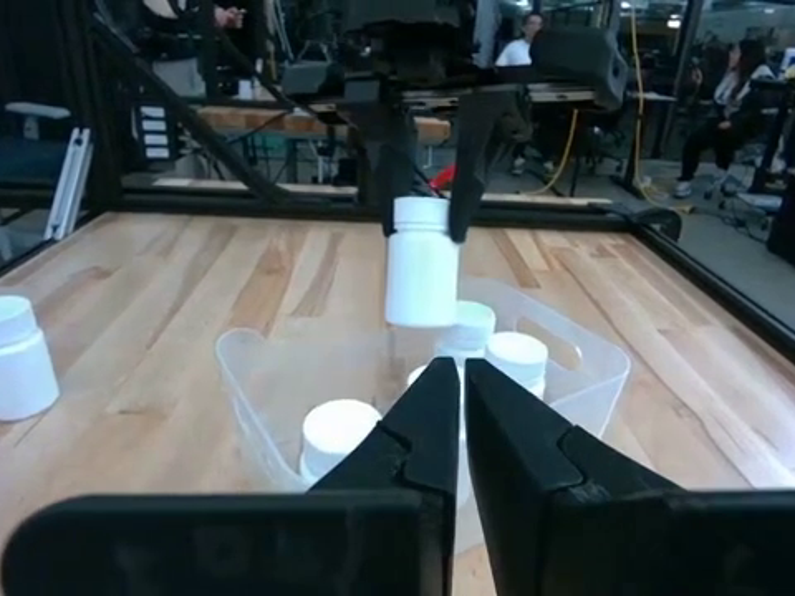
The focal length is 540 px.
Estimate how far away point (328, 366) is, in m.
0.418
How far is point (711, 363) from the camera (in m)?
0.461
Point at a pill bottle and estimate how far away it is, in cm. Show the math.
Location: (517, 355)
Edges: (493, 336), (543, 372)
Span in the image = √((543 − 493)² + (372 − 336)²) = 62 px
Real span ≈ 3.5 cm
Distance = focal length × real span / span in the image = 540 × 3.5 / 62 = 30.5 cm
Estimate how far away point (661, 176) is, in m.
4.500
